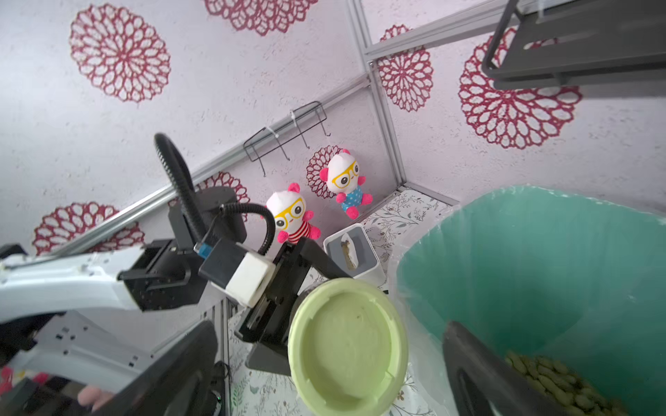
Prompt: Teleop check: in the wrist view, should I jog up or down to line up with the pale green lid at (348, 338), and how far? Use a full sentence.
Response: According to the wrist camera, the pale green lid at (348, 338) sits relative to the claw's center line at 4.9 cm down.

Prompt: I need to line up with the pale green lid at (348, 338). How far sideways? Use a full sentence.
Response: The lateral offset of the pale green lid at (348, 338) from the gripper fingertips is 1.0 cm right.

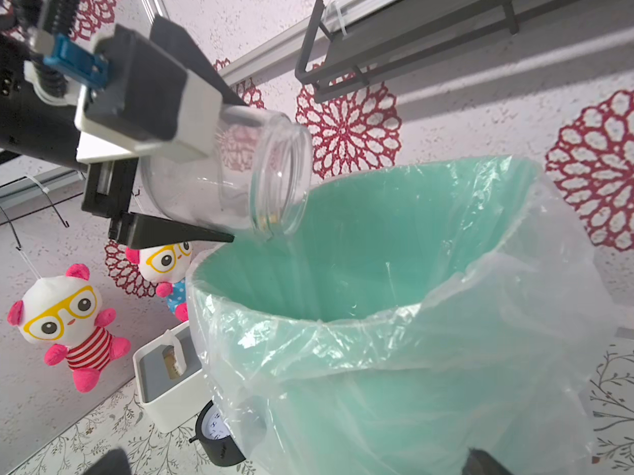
Prompt: Teleop check: in the wrist view, should I jog up or down to line up with the jar at (239, 192), and how far? Use a full sentence.
Response: According to the wrist camera, the jar at (239, 192) sits relative to the claw's center line at 3.8 cm up.

Prompt: I need to line up with the teal bin at (405, 336). How far sideways? Use a full sentence.
Response: The lateral offset of the teal bin at (405, 336) from the gripper fingertips is 3.9 cm right.

